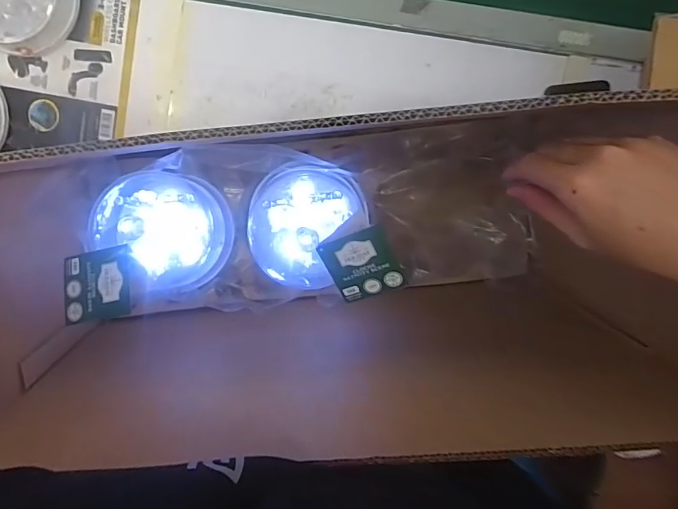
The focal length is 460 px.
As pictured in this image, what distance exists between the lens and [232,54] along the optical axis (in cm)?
58.7

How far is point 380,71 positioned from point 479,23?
14.3 centimetres

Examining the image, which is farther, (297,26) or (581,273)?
(297,26)

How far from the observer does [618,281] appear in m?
0.457

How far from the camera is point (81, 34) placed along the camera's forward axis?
21.95 inches

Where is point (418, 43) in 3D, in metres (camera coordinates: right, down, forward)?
(0.101, -0.280, 0.589)

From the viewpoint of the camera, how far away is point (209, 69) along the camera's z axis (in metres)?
0.588

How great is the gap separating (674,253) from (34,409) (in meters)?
0.511

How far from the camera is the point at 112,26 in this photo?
1.836 feet

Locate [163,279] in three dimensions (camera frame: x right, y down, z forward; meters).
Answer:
(-0.213, 0.028, 0.529)

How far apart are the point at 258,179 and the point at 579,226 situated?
377 millimetres

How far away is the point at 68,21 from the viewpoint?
0.546m

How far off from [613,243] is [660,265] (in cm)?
2.5

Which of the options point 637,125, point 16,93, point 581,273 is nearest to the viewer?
point 637,125

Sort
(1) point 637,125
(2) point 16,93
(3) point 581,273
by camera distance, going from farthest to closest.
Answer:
(2) point 16,93, (3) point 581,273, (1) point 637,125

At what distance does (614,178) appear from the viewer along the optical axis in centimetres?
27.8

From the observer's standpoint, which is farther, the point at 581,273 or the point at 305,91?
the point at 305,91

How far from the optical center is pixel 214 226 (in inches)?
22.16

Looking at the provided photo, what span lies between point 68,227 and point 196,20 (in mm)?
320

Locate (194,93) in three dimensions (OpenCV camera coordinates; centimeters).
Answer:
(-20.2, -22.3, 59.2)

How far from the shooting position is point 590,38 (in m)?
0.609

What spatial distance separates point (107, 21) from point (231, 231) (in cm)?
33.4

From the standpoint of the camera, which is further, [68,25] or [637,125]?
[68,25]
